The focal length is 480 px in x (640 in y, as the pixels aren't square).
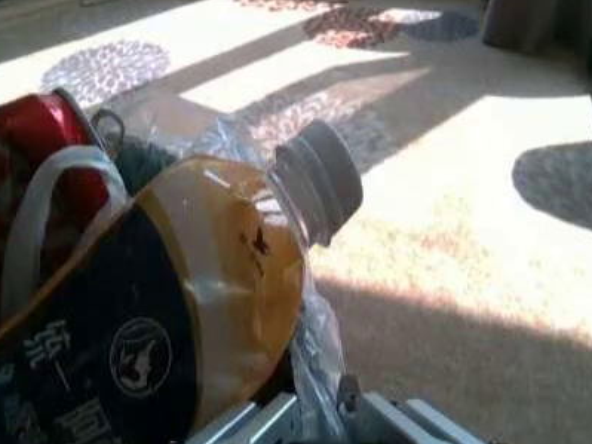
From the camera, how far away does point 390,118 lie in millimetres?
1075

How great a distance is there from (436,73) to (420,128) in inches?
9.64

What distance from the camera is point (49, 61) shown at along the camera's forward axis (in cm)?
143.0

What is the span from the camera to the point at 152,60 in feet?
4.582

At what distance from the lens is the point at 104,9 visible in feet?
5.787

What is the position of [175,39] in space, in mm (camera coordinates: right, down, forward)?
(-374, -425, 1505)

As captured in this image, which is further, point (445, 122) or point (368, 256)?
point (445, 122)

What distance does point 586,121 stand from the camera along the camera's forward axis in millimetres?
1019

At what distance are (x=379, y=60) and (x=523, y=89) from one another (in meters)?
0.365

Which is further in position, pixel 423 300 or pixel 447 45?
pixel 447 45

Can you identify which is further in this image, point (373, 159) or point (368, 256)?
point (373, 159)

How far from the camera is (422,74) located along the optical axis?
1.222 metres

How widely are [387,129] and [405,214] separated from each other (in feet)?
0.811

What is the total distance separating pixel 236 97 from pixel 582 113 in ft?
2.561

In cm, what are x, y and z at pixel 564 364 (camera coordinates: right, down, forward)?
(34.1, 13.6, 61.0)

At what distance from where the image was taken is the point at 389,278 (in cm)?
73.4

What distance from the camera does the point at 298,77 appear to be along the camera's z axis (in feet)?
4.114
